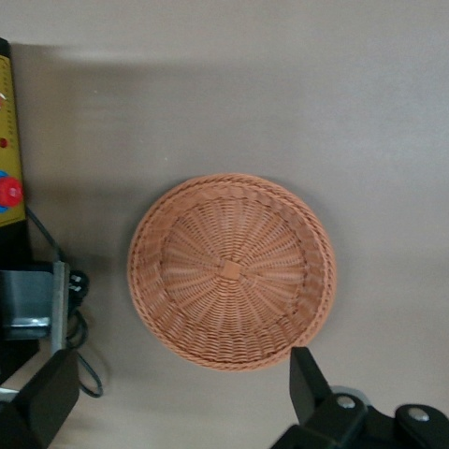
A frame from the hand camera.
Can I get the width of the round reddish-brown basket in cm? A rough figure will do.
The physical width of the round reddish-brown basket comes out to 29 centimeters.
